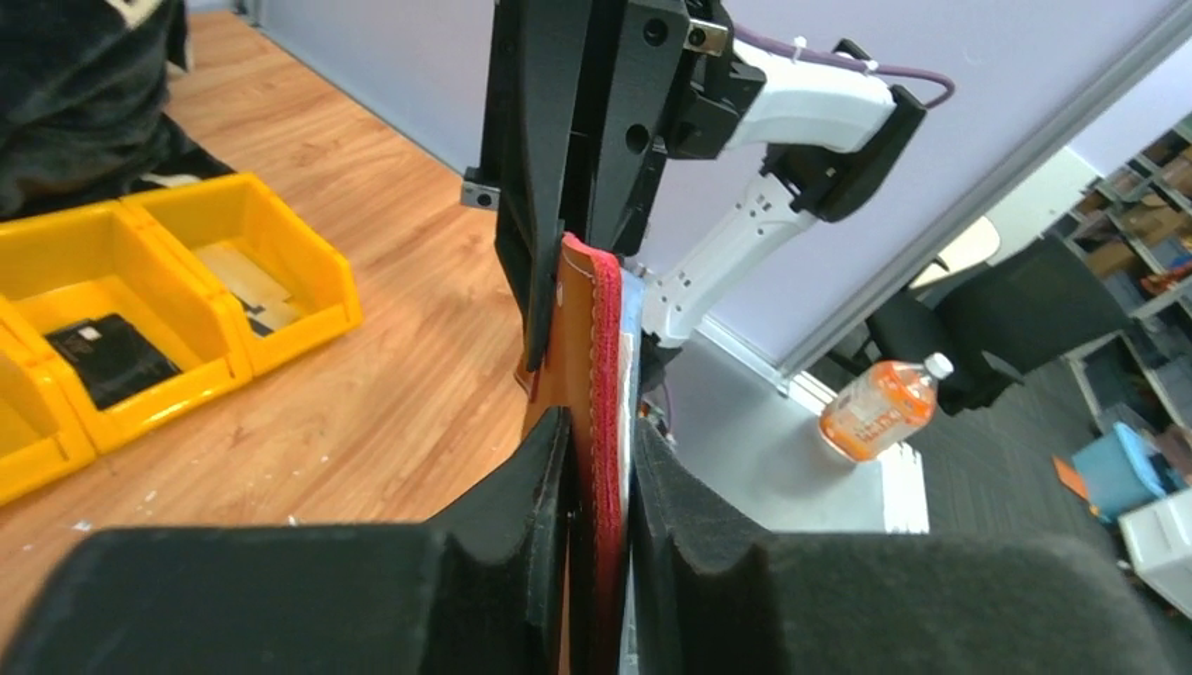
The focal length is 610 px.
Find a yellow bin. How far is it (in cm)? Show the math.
Location: (229, 221)
Edges: (197, 183), (321, 343)
Span in the image = √((321 - 197)² + (343 - 183)²) = 202 px
Actual span ≈ 18.6 cm
Depth = focal length · actual span / span in the image = 610 · 18.6 / 202 = 56.2 cm
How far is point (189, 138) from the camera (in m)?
0.651
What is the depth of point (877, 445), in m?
0.887
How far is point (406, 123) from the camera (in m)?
0.967
